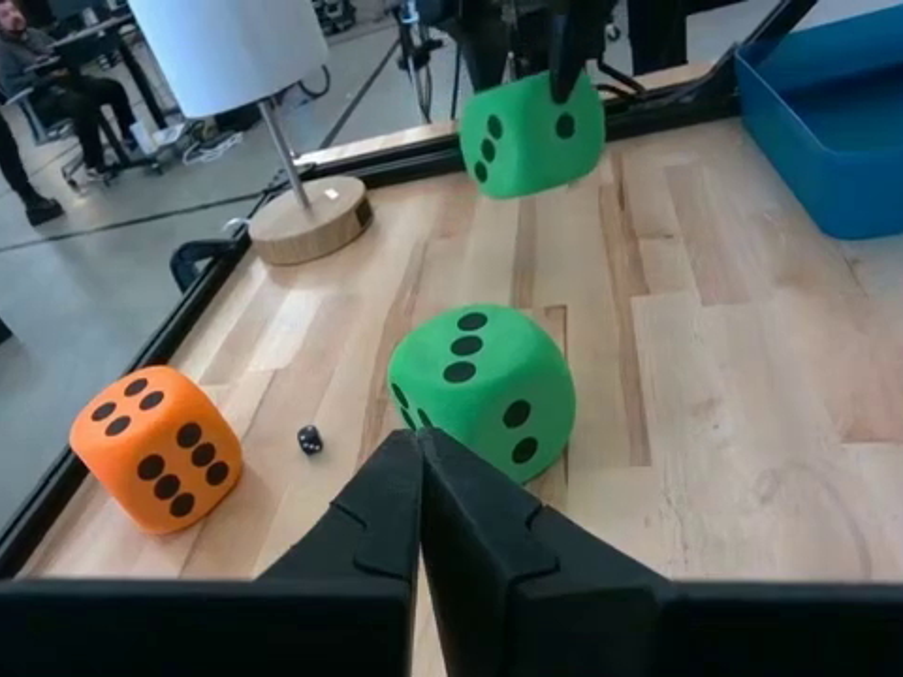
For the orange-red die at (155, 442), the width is 10.3 cm.
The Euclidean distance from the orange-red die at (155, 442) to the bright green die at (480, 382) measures 19.6 cm.
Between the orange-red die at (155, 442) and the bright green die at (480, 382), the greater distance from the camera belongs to the orange-red die.
